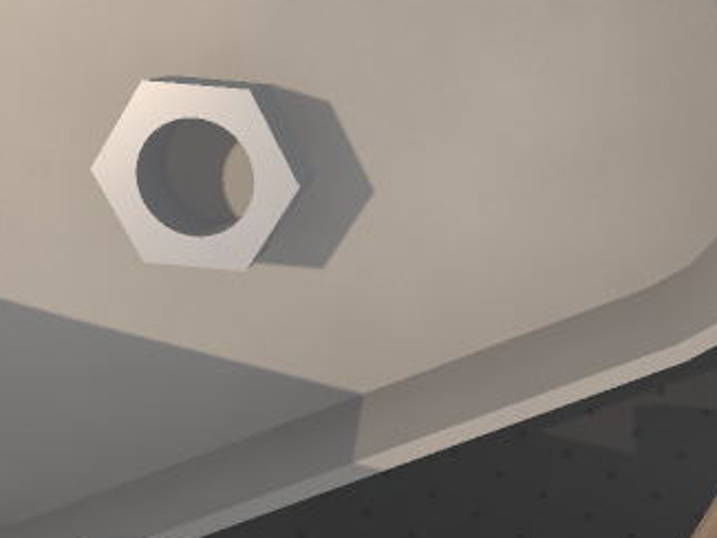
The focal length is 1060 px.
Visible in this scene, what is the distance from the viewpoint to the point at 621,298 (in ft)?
0.665

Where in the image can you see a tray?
[437, 84]

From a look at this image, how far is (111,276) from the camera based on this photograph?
8.53 inches

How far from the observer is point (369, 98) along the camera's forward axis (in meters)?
0.202

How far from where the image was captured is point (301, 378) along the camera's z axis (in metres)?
0.216

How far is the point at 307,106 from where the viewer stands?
0.668ft

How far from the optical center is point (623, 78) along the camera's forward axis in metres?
0.194

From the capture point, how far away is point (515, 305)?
8.13 inches

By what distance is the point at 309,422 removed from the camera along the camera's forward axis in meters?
0.212

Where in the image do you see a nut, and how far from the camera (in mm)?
[151,186], 200 mm
